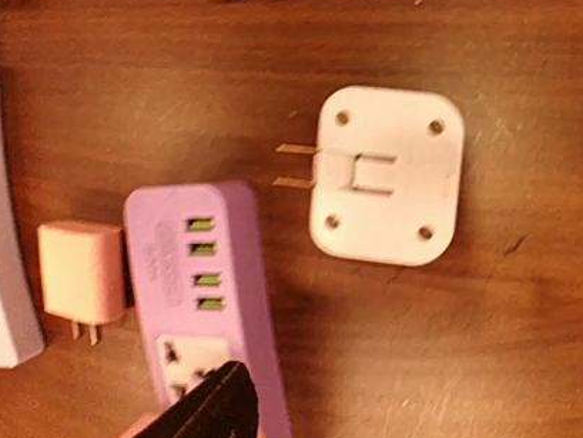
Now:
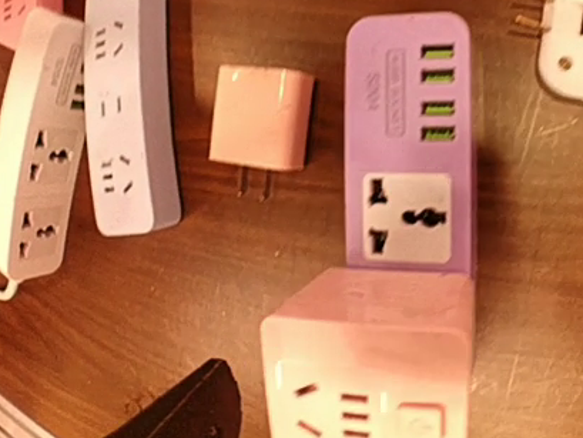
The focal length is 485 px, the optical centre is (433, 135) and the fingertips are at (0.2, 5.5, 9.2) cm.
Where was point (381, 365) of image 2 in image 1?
out of view
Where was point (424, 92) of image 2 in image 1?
[193, 264]
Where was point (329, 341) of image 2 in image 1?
out of view
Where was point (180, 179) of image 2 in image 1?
[38, 313]
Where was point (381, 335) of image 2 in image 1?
out of view
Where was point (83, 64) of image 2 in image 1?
out of view
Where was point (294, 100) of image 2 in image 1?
[101, 258]
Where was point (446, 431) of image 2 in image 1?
out of view
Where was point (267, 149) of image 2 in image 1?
[86, 304]
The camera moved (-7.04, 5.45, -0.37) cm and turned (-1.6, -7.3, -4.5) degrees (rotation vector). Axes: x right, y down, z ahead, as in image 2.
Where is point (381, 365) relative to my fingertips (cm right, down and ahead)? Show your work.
Same point in image 1: out of view, so can't triangulate
Estimated depth ≈ 11.9 cm
Right of the camera ≈ -1.4 cm
Down from the camera ≈ 6.1 cm
From the fingertips = (right, down, depth) − fingertips = (-1.4, 6.1, 11.9) − (0.2, 5.5, 9.2) = (-1.6, 0.6, 2.7) cm
Would closing now pinch that exact spot? no
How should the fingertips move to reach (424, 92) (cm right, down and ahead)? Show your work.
Same point in image 1: (193, 264)
Lens distortion: too large to triangulate
Estimated depth ≈ 18.2 cm
Right of the camera = (x − centre x) × depth / focal length = (424 − 433) × 18.2 / 485 = -0.3 cm
Down from the camera = (y − centre y) × depth / focal length = (92 − 135) × 18.2 / 485 = -1.6 cm
From the fingertips = (right, down, depth) − fingertips = (-0.3, -1.6, 18.2) − (0.2, 5.5, 9.2) = (-0.5, -7.1, 9.0) cm
Would closing now pinch that exact spot? no
